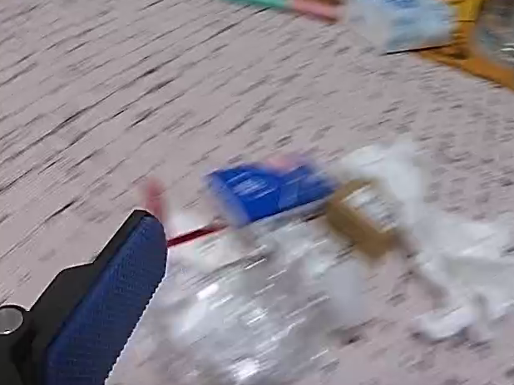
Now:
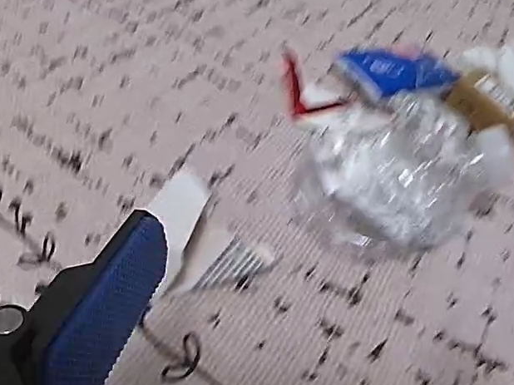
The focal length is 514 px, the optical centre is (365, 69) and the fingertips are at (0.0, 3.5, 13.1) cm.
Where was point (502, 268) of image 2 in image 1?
out of view
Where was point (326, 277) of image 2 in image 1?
out of view
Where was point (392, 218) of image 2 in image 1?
[235, 362]
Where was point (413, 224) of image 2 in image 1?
[258, 367]
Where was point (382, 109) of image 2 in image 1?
[242, 239]
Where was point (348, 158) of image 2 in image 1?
[194, 302]
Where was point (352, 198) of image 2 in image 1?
[195, 344]
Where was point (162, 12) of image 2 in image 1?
[46, 134]
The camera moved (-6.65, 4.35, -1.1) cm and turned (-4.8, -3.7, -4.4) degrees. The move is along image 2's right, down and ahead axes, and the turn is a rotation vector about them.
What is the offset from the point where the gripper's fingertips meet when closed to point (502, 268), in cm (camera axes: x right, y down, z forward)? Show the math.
Same point in image 1: out of view, so can't triangulate
Depth ≈ 23.8 cm
Right of the camera ≈ 6.9 cm
Down from the camera ≈ 10.0 cm
From the fingertips = (right, down, depth) − fingertips = (6.9, 10.0, 23.8) − (0.0, 3.5, 13.1) = (6.9, 6.5, 10.7) cm
Between the fingers? no
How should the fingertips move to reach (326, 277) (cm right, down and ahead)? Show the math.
Same point in image 1: out of view, so can't triangulate
Depth ≈ 20.4 cm
Right of the camera ≈ -1.7 cm
Down from the camera ≈ 8.8 cm
From the fingertips = (right, down, depth) − fingertips = (-1.7, 8.8, 20.4) − (0.0, 3.5, 13.1) = (-1.7, 5.3, 7.3) cm
Between the fingers? no
